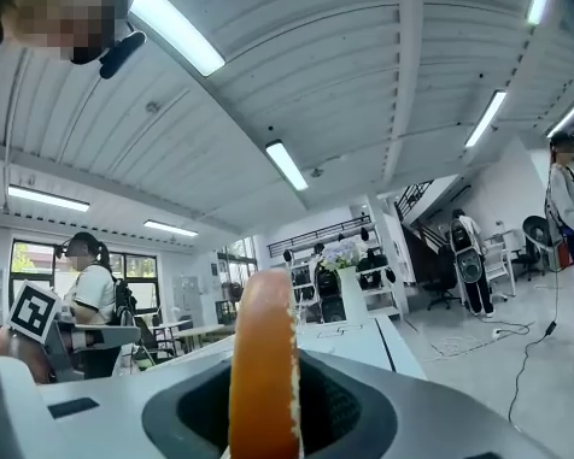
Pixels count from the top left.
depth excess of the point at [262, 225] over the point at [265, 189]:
1.30 m.
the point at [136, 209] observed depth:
2.85 m.
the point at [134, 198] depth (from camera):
2.34 m.
